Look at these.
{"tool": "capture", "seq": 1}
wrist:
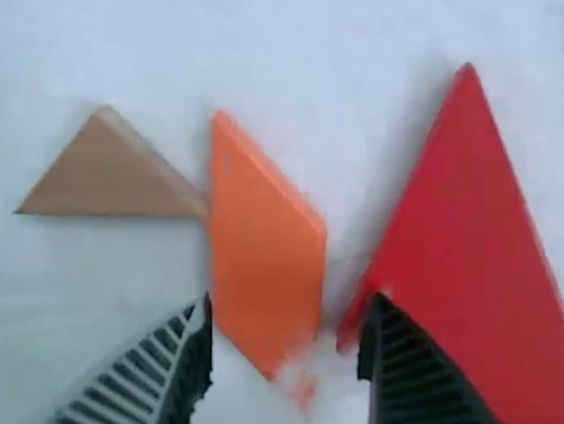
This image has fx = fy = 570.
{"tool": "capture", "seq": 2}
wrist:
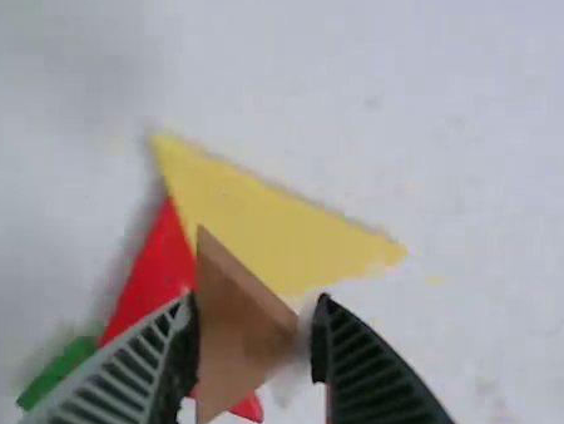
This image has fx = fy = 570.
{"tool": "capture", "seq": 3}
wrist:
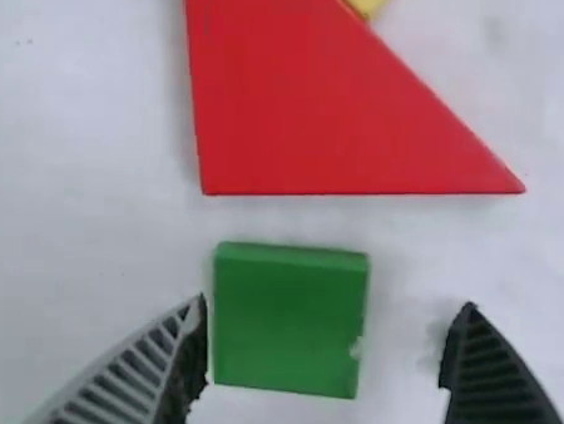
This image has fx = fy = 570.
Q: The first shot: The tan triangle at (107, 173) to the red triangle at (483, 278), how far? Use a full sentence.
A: The actual distance between the tan triangle at (107, 173) and the red triangle at (483, 278) is close to 91 mm.
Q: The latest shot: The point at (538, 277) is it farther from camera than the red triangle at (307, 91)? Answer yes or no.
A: yes
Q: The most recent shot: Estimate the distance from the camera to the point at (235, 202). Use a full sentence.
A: Measured from the camera, the point at (235, 202) is 129 mm away.
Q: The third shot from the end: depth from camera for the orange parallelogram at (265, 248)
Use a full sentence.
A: The distance from the camera to the orange parallelogram at (265, 248) comes out to 135 mm.
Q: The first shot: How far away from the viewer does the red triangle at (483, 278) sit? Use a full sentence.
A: The camera is separated from the red triangle at (483, 278) by 132 mm.
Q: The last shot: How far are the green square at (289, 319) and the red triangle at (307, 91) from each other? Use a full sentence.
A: The Euclidean distance from the green square at (289, 319) to the red triangle at (307, 91) measures 52 mm.
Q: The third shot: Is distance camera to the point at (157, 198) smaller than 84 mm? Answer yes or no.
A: no
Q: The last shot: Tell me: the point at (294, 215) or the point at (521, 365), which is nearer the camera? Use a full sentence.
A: Between the point at (294, 215) and the point at (521, 365), the one that comes first in depth is the point at (521, 365).
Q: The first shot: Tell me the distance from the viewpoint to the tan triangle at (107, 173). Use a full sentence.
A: The tan triangle at (107, 173) has a depth from the camera of 136 mm.
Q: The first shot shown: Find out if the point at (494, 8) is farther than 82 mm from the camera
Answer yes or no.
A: yes
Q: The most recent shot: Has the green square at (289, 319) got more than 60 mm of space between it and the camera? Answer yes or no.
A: yes
